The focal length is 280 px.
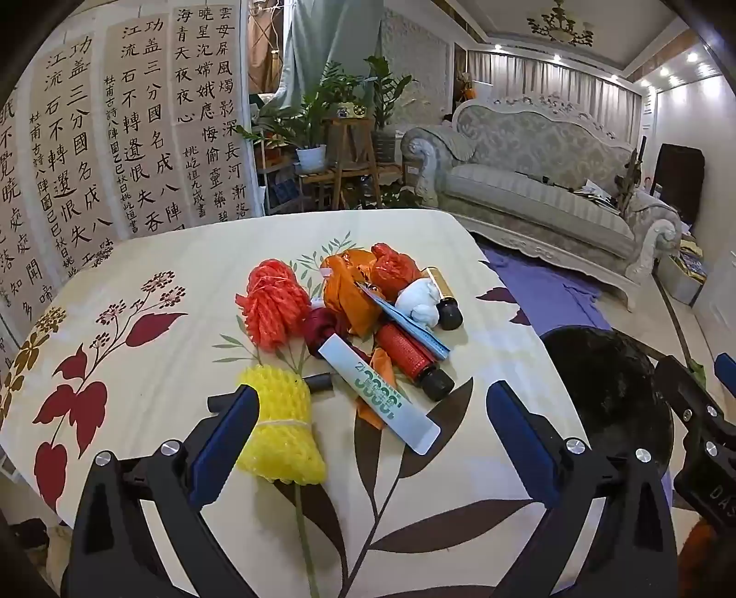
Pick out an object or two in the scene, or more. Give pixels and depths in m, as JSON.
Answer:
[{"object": "flowered tablecloth", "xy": [161, 368], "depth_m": 0.201}]

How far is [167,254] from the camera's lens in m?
0.377

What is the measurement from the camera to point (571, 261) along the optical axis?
1.344 m

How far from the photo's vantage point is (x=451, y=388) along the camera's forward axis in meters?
0.184

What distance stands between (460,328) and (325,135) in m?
1.449

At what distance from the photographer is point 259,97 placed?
3.362 ft

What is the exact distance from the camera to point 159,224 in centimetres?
80.9

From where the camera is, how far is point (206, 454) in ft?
0.209

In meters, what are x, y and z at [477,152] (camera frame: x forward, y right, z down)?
(1.839, 0.824, -1.226)

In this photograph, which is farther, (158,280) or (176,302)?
(158,280)

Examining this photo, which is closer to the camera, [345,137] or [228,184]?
[228,184]

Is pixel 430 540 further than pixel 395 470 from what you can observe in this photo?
No

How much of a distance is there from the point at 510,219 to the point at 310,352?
1622 mm

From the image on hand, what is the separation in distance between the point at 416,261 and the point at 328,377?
0.644ft

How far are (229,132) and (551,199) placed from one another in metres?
1.638

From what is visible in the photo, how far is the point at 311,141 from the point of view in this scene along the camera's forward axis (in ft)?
4.069

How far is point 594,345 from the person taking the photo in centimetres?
33.1

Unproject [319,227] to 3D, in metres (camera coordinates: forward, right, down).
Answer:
(0.421, -0.081, -0.128)
